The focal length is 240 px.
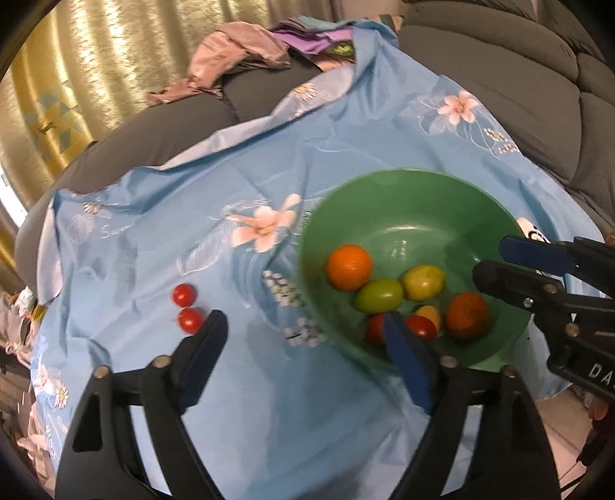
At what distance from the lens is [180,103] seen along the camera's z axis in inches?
16.42

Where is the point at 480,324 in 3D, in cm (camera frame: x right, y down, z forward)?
(14.3, 6.1, 15.2)

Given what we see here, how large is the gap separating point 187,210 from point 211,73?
1.123 feet

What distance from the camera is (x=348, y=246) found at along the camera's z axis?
0.222 metres

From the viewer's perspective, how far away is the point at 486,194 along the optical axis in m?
0.180

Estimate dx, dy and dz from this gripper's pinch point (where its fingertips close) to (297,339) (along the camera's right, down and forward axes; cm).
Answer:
(-0.9, 4.0, 5.8)

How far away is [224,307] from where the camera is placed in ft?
0.817

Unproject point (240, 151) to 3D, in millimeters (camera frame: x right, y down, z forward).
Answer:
(-153, -225, 485)

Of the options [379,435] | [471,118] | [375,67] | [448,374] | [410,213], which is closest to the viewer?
[448,374]

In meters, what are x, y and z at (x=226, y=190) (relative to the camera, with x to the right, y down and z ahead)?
(-0.145, -0.108, 0.391)

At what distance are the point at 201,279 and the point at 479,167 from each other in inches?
19.89

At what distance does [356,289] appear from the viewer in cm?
22.3

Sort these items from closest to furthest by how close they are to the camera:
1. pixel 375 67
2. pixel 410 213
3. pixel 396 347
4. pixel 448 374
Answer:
1. pixel 448 374
2. pixel 396 347
3. pixel 410 213
4. pixel 375 67

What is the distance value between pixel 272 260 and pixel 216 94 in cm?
47.7

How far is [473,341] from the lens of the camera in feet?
0.521

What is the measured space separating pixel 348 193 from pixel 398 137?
12.89 inches

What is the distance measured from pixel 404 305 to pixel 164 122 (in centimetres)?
58.1

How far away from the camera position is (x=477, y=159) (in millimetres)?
358

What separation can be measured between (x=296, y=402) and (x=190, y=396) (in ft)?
0.452

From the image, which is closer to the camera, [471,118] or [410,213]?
[410,213]

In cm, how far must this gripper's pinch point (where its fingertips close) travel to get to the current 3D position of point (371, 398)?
8.4

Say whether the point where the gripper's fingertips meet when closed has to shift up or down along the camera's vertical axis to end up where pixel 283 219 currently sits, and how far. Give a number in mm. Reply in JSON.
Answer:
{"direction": "up", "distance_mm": 71}

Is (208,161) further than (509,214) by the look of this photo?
Yes

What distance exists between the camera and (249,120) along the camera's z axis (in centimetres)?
49.2

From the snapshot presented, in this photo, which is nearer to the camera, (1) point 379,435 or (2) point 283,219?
(1) point 379,435

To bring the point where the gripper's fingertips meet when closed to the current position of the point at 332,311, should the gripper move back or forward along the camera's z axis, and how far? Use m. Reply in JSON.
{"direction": "forward", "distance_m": 0.074}

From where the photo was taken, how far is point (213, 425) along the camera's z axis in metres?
0.164
